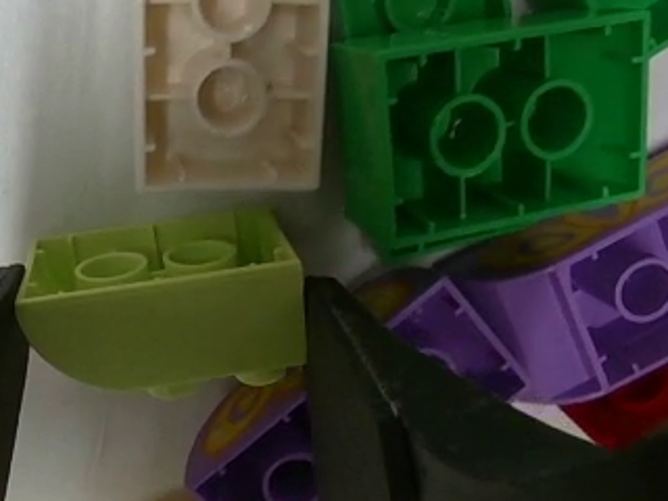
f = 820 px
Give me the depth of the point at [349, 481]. 0.106 meters
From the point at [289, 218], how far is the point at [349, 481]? 0.072 meters
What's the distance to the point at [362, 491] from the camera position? 0.098 meters
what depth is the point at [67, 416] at 0.170 meters
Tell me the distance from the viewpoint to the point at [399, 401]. 0.090 meters
